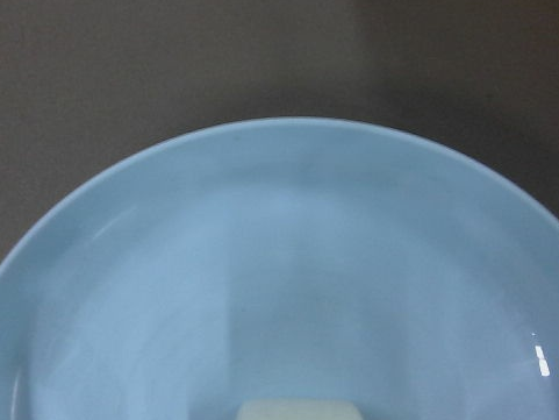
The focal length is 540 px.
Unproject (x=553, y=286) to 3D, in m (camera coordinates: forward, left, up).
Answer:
(0.157, -0.078, -0.022)

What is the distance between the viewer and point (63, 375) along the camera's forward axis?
0.522ft

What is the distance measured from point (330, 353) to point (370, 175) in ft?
0.180

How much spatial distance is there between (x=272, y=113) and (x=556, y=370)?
0.370 ft

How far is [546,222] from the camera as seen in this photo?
0.150 m

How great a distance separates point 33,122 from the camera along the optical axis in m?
0.159

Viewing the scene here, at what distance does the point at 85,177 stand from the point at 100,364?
5.6 centimetres

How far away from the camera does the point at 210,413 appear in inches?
6.52

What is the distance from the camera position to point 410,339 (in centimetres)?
16.4

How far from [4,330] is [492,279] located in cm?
14.1

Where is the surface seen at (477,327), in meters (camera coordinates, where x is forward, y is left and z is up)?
(0.164, -0.059, -0.035)

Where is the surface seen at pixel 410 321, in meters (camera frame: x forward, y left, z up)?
(0.164, -0.039, -0.033)

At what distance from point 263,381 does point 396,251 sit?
5.6cm

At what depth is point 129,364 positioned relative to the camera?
6.37 inches

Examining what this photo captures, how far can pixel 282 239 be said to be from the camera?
160 mm

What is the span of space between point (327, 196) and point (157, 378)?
2.95 inches

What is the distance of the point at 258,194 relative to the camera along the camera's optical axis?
157 millimetres

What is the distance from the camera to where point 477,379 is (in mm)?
166
